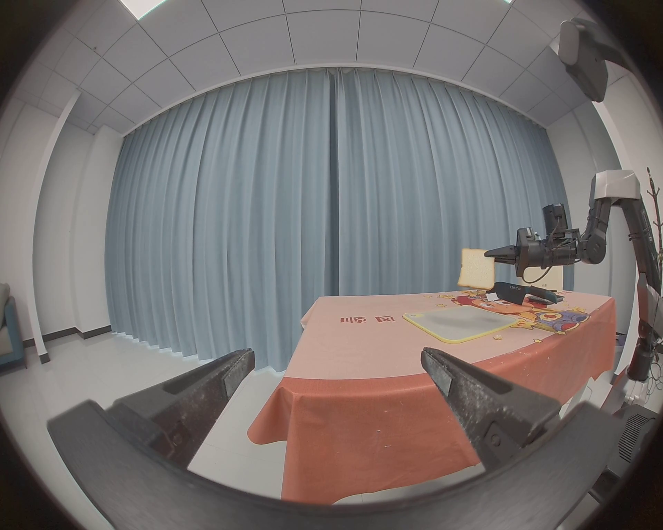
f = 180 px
[request] quick check: the point at (338,361) or the point at (450,239) closer to cam?
[reply] The point at (338,361).
[request] So how far away from us is the point at (461,179) in this picture?
[reply] 4.0 ft.
[request] What's the distance to the point at (263,112) from the camera position?
[reply] 4.1 ft.
[request] Please determine how far apart the point at (461,179) and the point at (263,112) are.
[reply] 6.0 ft.
